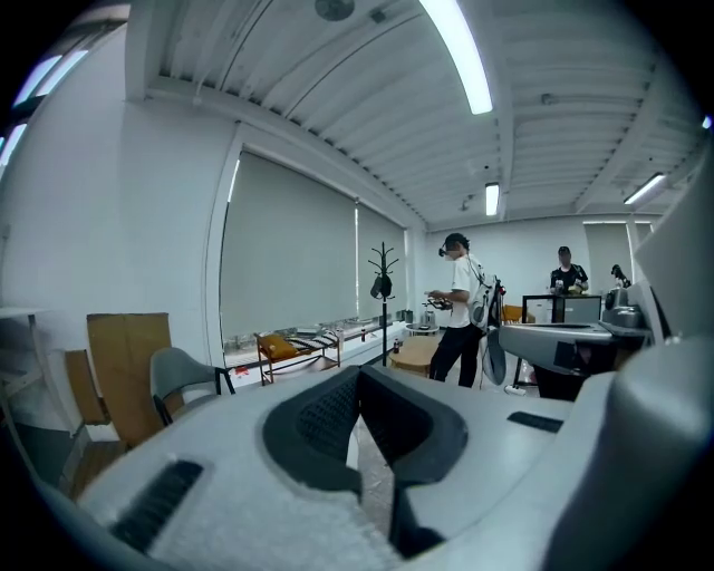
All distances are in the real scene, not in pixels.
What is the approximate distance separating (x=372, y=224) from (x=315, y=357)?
2.151 metres

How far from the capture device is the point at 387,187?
8.573 ft

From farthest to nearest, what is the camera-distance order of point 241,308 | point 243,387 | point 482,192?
1. point 482,192
2. point 241,308
3. point 243,387

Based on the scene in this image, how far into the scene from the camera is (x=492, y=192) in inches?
72.68

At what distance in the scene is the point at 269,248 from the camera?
1456mm

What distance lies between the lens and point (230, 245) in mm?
1192

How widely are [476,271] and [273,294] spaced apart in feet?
5.795

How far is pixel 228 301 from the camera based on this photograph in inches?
46.61

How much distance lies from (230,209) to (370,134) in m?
1.660

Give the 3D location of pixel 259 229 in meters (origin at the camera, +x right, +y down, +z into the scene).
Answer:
(-0.894, -0.526, 1.373)

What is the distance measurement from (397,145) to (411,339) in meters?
2.422

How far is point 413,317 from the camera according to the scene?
346.4 centimetres

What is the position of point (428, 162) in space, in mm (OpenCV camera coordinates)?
(991, -1718, 1908)

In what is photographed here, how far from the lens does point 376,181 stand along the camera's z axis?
7.776 ft

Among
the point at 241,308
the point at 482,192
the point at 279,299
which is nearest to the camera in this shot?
the point at 241,308

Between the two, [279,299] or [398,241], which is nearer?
[279,299]

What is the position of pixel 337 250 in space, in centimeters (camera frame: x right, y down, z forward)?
(-25.0, -46.2, 210.7)

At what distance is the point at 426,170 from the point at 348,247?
5.397ft

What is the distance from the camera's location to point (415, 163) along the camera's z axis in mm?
1960

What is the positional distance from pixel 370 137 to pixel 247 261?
1883mm

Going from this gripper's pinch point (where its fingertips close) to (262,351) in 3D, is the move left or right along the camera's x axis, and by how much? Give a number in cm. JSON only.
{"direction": "left", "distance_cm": 72.4}

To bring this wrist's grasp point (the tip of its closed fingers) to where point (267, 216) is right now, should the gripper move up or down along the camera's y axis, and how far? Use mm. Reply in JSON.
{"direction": "up", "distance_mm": 717}

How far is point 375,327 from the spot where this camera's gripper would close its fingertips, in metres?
2.873

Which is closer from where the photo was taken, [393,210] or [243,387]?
[243,387]

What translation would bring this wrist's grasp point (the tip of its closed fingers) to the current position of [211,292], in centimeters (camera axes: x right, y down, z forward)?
(-101.2, -1.0, 83.9)

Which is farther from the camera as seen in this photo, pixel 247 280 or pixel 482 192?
pixel 482 192

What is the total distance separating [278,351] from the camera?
1013mm
